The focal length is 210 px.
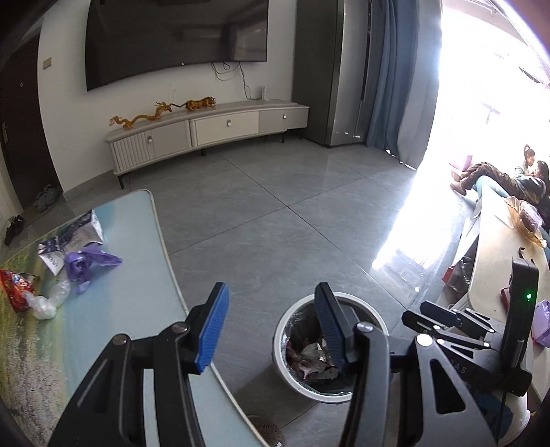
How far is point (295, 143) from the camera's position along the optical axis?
76.33 inches

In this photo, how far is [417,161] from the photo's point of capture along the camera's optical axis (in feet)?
5.820

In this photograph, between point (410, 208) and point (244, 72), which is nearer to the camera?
point (410, 208)

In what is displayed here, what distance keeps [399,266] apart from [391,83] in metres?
2.039

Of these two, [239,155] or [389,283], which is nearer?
[389,283]

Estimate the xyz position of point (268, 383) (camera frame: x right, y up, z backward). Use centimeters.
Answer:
(-1.0, -43.7, -49.6)

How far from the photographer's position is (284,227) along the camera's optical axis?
1005mm

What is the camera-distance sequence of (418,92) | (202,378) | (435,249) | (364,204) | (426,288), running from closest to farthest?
(202,378), (426,288), (435,249), (364,204), (418,92)

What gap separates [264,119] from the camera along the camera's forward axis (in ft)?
5.409

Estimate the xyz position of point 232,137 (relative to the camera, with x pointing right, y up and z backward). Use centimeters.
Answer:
(-32.4, 77.3, -159.1)

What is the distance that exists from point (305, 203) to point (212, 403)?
1.101 metres

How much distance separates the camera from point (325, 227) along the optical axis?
1.018 m

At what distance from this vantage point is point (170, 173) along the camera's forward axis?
1405mm

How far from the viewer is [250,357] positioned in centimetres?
55.8

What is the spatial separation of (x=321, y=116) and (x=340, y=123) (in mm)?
192

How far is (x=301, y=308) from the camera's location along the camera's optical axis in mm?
428

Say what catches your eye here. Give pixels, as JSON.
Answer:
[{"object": "glass table", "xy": [137, 309]}]

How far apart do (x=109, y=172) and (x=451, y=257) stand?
8.269ft
